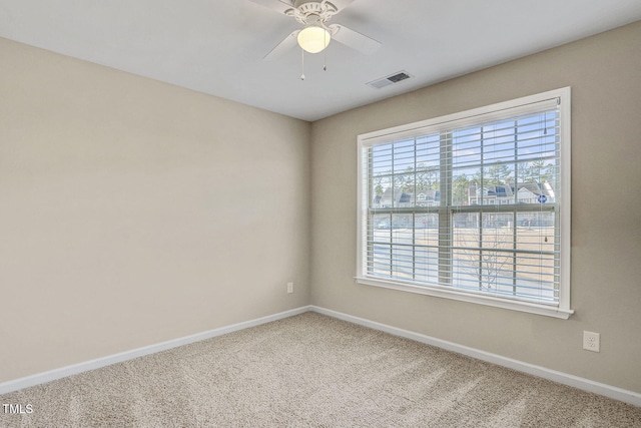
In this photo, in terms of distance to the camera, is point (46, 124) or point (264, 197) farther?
point (264, 197)

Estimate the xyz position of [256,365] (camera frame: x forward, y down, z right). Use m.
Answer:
(2.75, 1.24, -0.52)

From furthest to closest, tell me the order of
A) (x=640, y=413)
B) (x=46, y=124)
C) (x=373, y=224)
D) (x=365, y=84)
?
(x=373, y=224)
(x=365, y=84)
(x=46, y=124)
(x=640, y=413)

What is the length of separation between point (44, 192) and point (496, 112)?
11.6ft

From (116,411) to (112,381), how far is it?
457 mm

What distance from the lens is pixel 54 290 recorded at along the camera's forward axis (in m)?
2.50

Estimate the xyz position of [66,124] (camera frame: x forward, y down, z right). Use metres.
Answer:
(2.55, -0.68, -1.93)

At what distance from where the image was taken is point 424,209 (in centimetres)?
326

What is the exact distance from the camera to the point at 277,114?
3.98 m

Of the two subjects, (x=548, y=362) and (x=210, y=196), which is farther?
(x=210, y=196)

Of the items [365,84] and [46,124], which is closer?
[46,124]

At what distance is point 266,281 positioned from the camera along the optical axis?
3869 mm

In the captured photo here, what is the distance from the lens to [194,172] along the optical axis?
3262mm

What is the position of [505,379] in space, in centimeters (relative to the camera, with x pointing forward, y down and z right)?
(248, 122, 136)

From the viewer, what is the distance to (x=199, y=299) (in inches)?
130

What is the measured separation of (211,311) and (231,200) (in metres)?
1.14

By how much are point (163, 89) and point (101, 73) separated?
1.59ft

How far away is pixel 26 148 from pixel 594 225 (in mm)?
4005

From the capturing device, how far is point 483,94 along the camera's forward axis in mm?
2820

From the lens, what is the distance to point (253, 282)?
12.3ft

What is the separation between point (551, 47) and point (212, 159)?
118 inches

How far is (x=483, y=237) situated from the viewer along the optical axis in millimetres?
2848

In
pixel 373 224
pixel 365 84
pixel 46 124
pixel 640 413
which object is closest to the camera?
pixel 640 413
